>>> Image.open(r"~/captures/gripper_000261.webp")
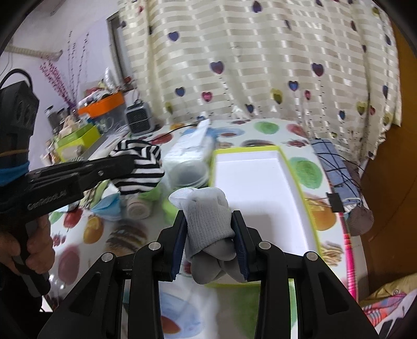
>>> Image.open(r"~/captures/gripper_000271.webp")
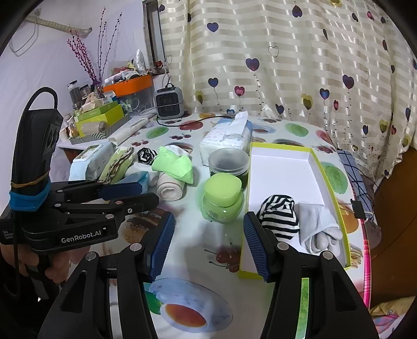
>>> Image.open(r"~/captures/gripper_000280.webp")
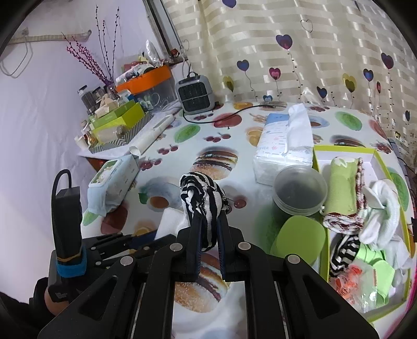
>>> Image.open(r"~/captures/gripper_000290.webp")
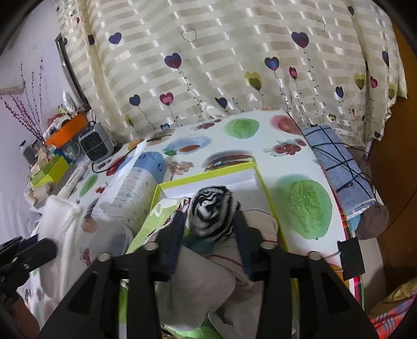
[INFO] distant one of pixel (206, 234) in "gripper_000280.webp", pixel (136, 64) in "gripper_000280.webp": pixel (136, 64) in "gripper_000280.webp"
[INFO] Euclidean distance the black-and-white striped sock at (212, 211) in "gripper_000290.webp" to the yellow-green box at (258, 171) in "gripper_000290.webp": 4 inches
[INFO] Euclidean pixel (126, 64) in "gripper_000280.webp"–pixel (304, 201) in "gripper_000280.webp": 36 inches
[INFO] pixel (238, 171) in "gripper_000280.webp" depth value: 11 inches
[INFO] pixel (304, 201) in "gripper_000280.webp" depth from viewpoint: 6 inches
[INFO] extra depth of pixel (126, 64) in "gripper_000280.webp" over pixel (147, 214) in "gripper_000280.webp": 13 inches
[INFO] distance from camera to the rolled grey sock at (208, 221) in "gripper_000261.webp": 4 inches
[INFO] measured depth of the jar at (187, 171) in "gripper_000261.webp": 11 inches
